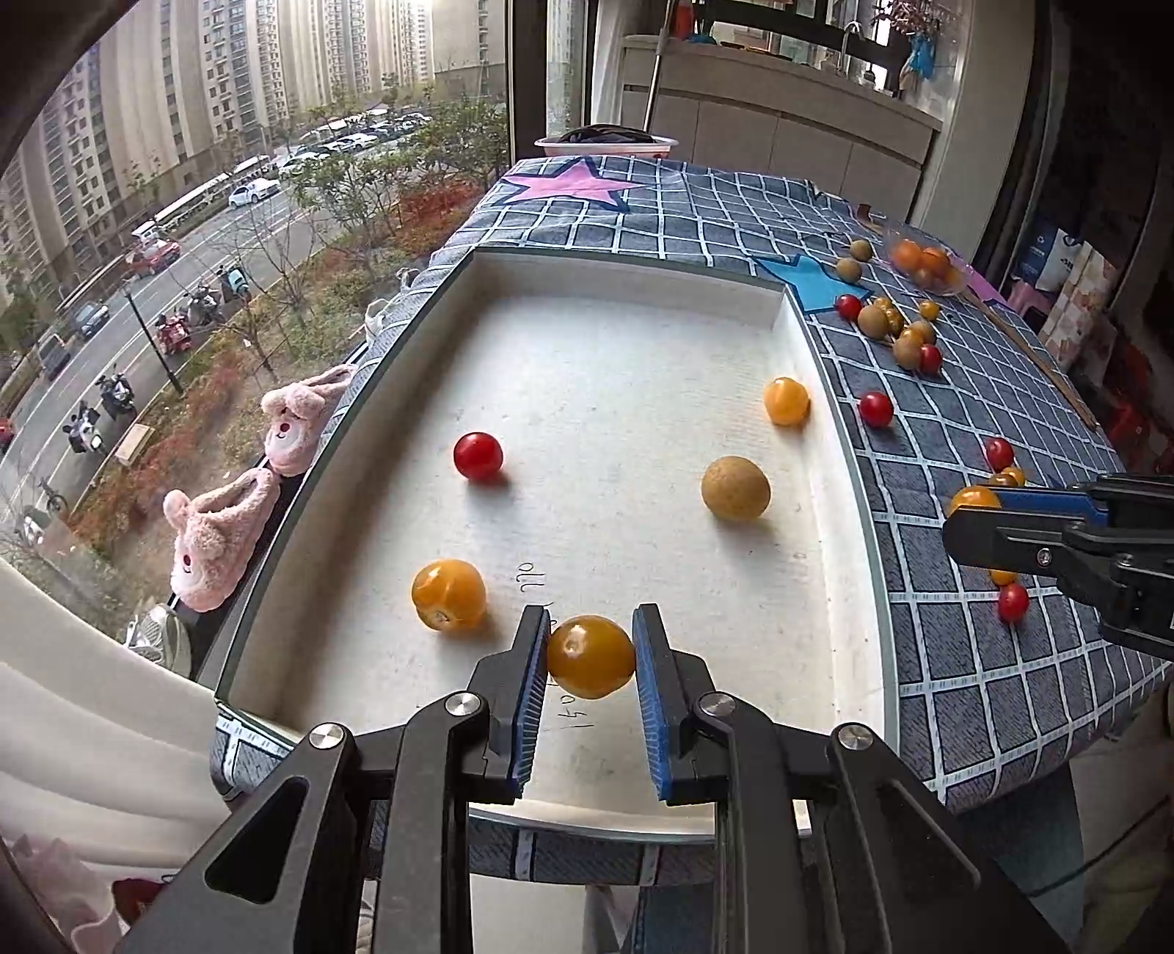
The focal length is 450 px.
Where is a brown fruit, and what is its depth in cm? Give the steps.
Pixel: (736, 487)
Endpoints: (736, 456), (736, 522)
Size in pixels = 522 - 456 = 66 px
Real size ≈ 2.6 cm
Depth = focal length * real size / size in pixels = 450 * 2.6 / 66 = 17.7 cm
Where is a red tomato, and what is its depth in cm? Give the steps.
Pixel: (478, 456)
Endpoints: (478, 431), (478, 484)
Size in pixels = 484 - 431 = 53 px
Real size ≈ 2.1 cm
Depth = focal length * real size / size in pixels = 450 * 2.1 / 53 = 17.8 cm
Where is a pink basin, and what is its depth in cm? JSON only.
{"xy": [606, 142], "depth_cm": 90.8}
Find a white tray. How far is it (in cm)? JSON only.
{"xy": [830, 513], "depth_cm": 17.7}
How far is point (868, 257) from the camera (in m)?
0.383
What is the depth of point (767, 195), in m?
0.503
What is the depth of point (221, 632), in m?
0.513
